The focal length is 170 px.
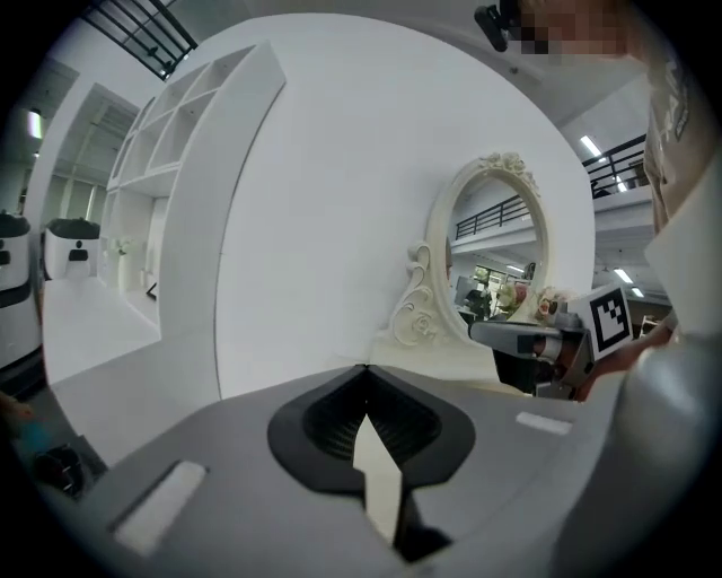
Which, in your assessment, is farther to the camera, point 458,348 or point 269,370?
point 269,370

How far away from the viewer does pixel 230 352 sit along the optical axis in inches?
22.12

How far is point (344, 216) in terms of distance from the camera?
0.515 m

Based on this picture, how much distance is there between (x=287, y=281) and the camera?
53.6 cm

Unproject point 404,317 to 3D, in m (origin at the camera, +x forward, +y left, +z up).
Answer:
(0.490, -0.121, -0.090)

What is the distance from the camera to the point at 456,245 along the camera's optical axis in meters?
0.509

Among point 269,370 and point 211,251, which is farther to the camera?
point 269,370

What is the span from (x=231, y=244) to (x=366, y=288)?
0.518 m

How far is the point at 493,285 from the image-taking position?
53.8cm

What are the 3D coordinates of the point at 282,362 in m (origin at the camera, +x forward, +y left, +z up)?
(0.560, 0.296, -0.278)

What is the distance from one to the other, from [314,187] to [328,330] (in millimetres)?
477

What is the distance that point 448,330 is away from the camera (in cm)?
48.9

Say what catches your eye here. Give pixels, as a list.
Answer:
- mirror (496, 254)

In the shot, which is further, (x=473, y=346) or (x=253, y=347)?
(x=253, y=347)

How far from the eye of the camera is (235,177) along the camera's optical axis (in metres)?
0.480

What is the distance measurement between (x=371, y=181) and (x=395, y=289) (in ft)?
1.187

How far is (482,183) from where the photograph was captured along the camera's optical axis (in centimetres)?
47.0

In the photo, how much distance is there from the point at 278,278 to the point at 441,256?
520 mm
